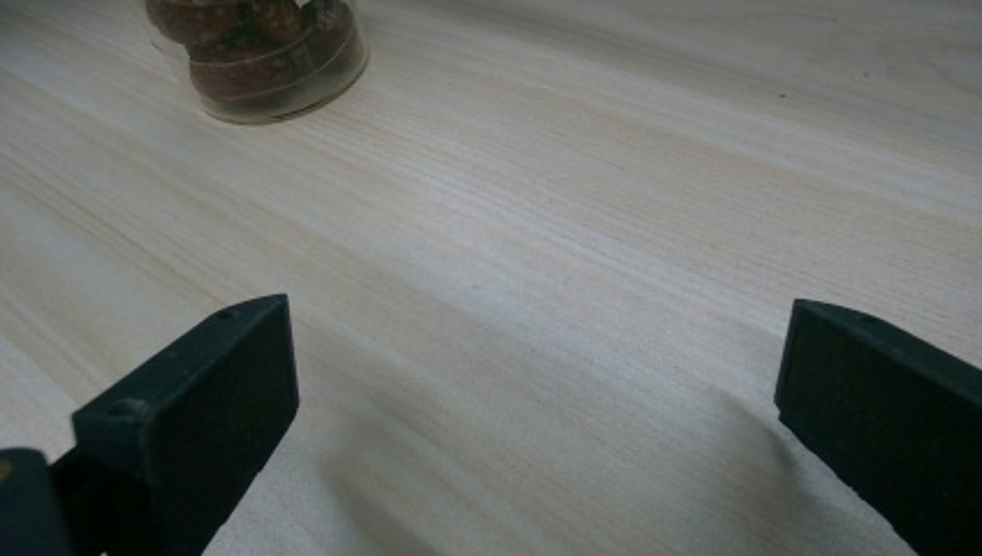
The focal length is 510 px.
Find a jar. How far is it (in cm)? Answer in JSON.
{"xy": [267, 56], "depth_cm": 14.9}
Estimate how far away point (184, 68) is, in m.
0.15
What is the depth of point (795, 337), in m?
0.08
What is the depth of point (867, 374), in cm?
7.0
